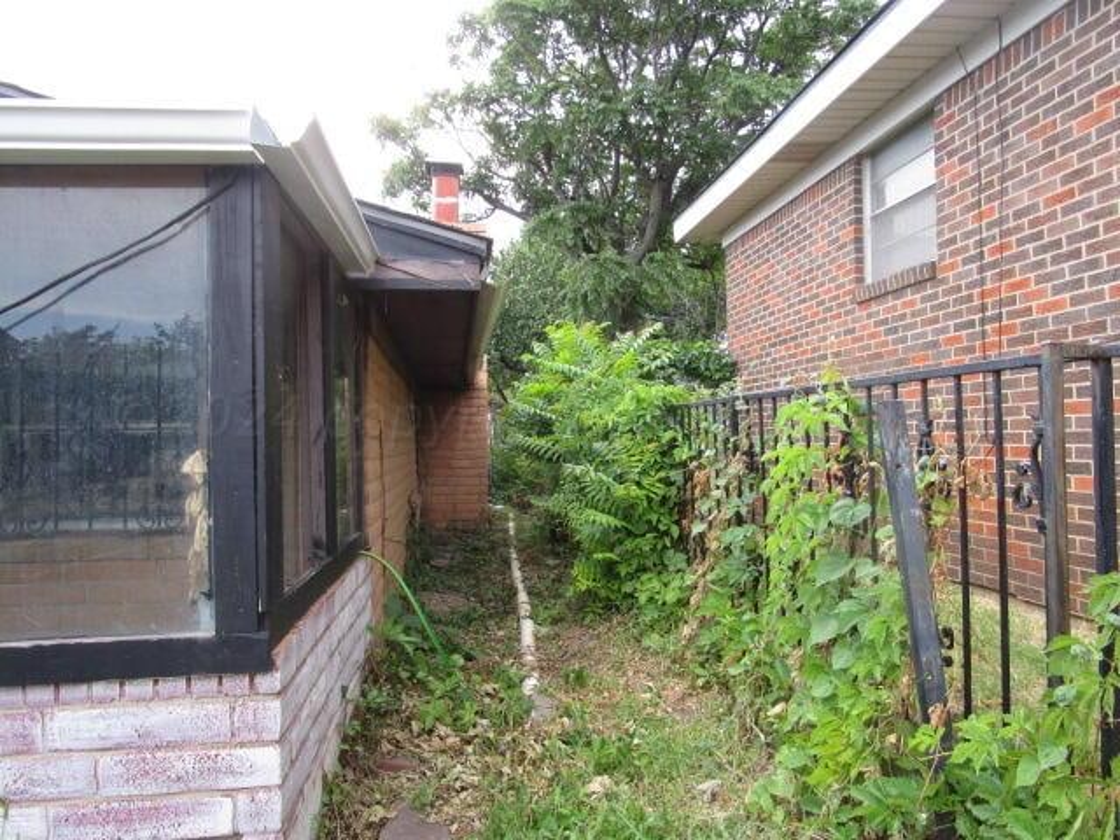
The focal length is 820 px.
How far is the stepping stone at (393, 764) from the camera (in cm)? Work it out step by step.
Edge pixels: (375, 765), (418, 763)
Actual size ≈ 17.2 cm
Size in the image = √((418 − 375)² + (765 − 763)²) = 43 px
Depth = focal length × actual size ÷ size in the image = 820 × 17.2 ÷ 43 = 328.0 cm
